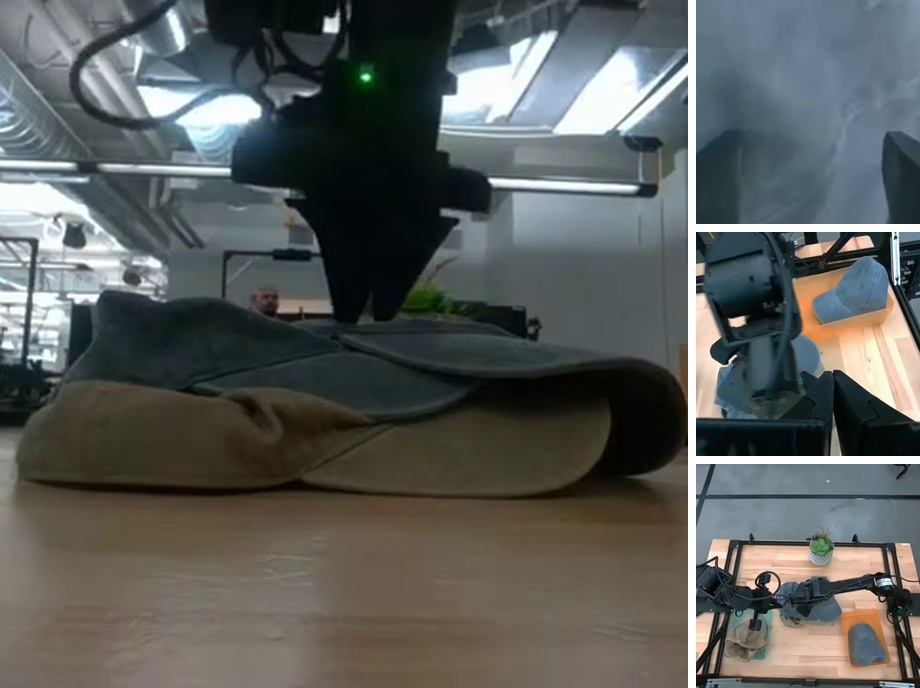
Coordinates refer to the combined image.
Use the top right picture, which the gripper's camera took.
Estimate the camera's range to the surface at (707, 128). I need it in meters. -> Close to 0.11 meters.
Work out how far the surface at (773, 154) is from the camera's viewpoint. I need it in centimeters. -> 12 centimeters.
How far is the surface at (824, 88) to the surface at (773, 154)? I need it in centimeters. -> Estimated: 2 centimeters.
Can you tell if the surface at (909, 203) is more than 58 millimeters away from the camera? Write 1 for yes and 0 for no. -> 1
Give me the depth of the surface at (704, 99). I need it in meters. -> About 0.11 meters.
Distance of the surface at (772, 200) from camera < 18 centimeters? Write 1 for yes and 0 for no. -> 1
